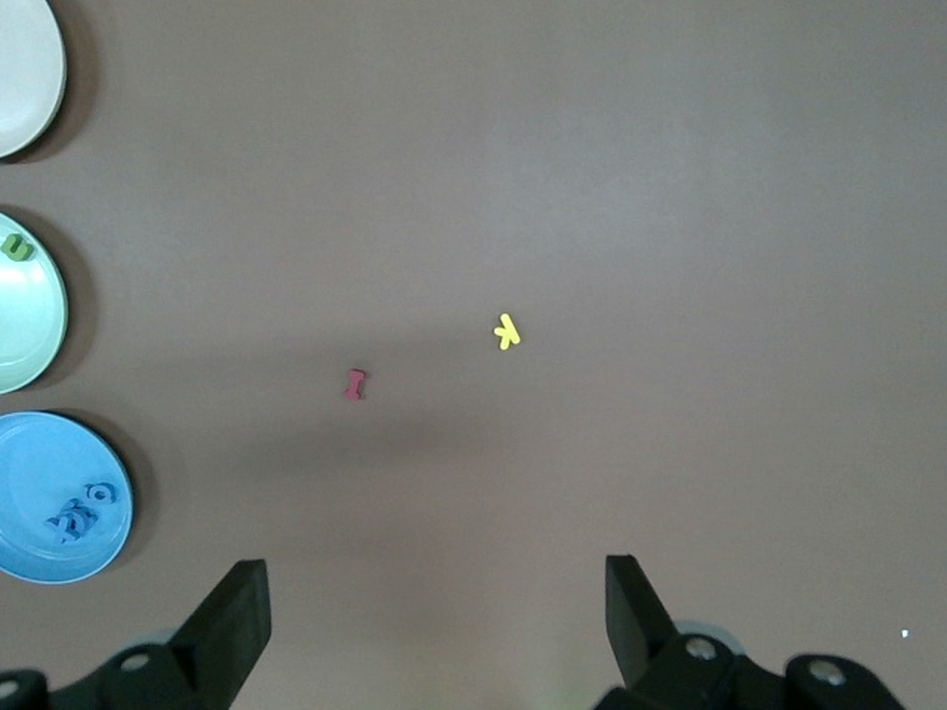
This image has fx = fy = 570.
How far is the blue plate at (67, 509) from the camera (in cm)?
64.3
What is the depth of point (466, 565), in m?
0.638
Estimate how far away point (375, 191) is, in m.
0.575
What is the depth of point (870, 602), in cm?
62.7
